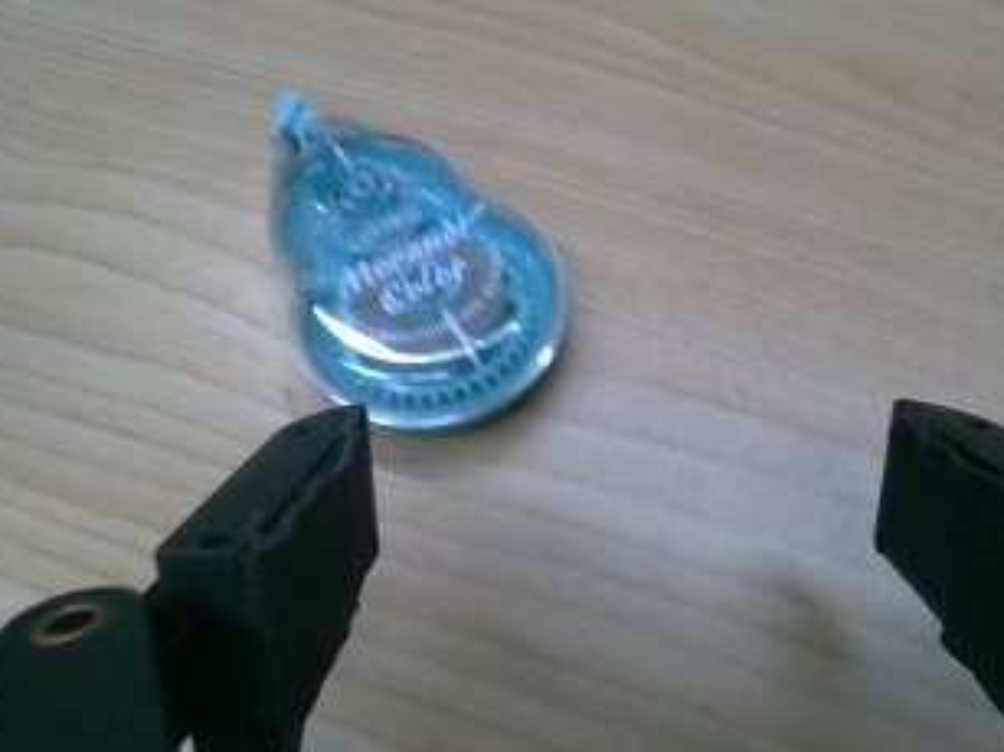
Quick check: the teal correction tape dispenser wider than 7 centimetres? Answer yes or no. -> no
